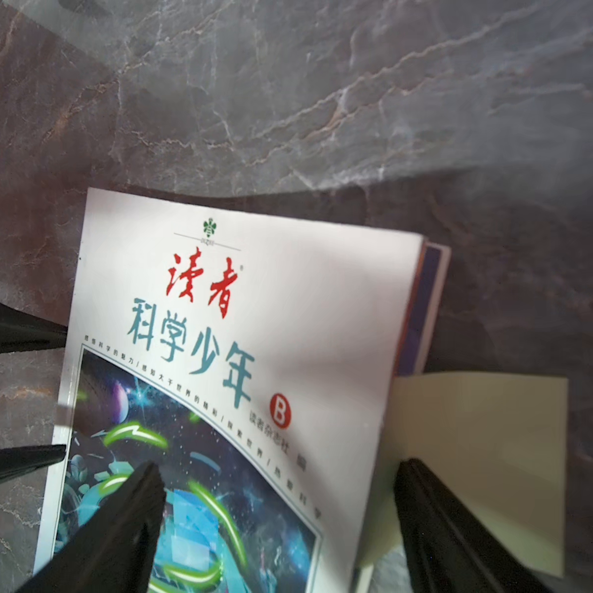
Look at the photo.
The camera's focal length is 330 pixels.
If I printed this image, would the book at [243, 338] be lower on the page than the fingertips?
no

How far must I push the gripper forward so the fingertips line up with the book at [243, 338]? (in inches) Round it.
2

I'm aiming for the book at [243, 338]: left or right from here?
left

